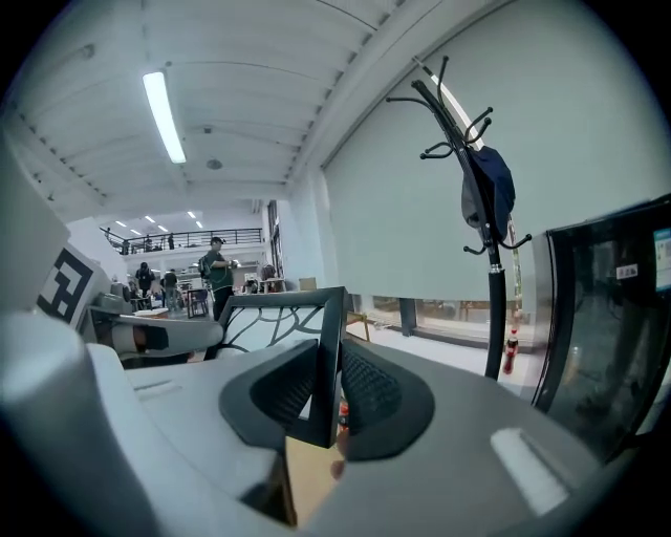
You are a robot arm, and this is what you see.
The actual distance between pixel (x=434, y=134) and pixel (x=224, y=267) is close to 341 cm.
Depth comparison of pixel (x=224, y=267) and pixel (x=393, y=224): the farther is pixel (x=224, y=267).
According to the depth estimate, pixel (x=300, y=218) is 248 cm from the camera.
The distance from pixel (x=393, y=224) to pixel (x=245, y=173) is 251 cm.
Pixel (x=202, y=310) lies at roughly 347 cm from the camera.
